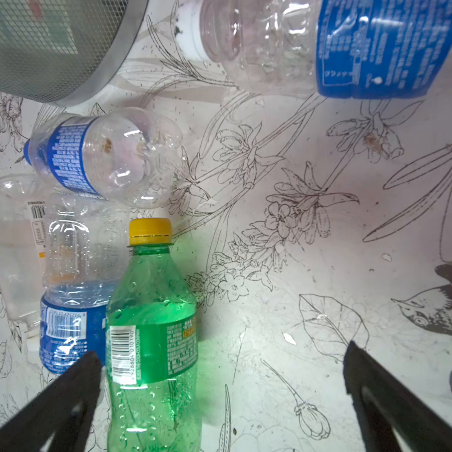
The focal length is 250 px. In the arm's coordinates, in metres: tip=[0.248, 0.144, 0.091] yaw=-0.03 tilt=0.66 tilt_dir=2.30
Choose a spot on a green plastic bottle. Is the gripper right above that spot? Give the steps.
Green plastic bottle: at (152, 349)
Where the gripper would land: (283, 304)
Error right in the picture ≈ -0.067 m
Error up in the picture ≈ -0.023 m
Picture right, in the arm's axes = (cos(yaw), sin(yaw)) = (cos(-0.03), sin(-0.03)) = (1.000, -0.030)
Picture up, in the arm's axes = (-sin(yaw), cos(yaw)) = (0.030, 1.000)
Move = error right × picture right + error up × picture up = -0.067 × (1.000, -0.030) + (-0.023) × (0.030, 1.000) = (-0.068, -0.021) m
New position = tip + move = (0.248, 0.144) + (-0.068, -0.021) = (0.180, 0.123) m
Distance to move = √((-0.068)² + (-0.021)²) = 0.071 m
Lined up (within 0.02 m)? 0.071 ≥ 0.02, so no
